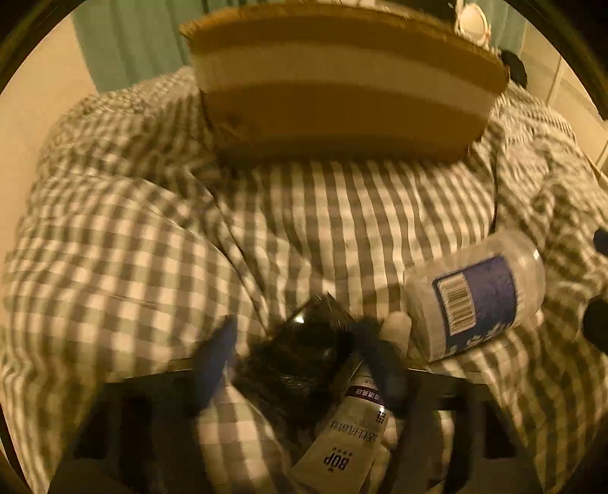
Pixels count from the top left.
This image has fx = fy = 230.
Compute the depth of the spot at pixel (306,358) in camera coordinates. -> Estimated at 0.113 m.
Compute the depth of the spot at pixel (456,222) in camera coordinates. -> Estimated at 0.168 m.
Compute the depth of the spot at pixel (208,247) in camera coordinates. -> Estimated at 0.158 m.
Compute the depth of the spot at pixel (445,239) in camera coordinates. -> Estimated at 0.162 m.
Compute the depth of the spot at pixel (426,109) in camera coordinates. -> Estimated at 0.142 m.
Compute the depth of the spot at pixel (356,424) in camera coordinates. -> Estimated at 0.087 m.
